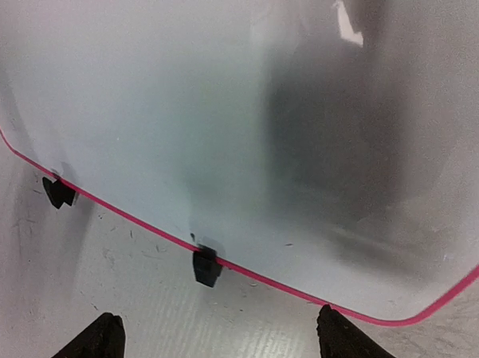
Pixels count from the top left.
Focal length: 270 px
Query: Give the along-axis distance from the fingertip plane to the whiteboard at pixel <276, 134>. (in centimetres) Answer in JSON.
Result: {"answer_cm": 3.4}
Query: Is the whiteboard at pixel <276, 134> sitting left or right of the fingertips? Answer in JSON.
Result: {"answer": "right"}
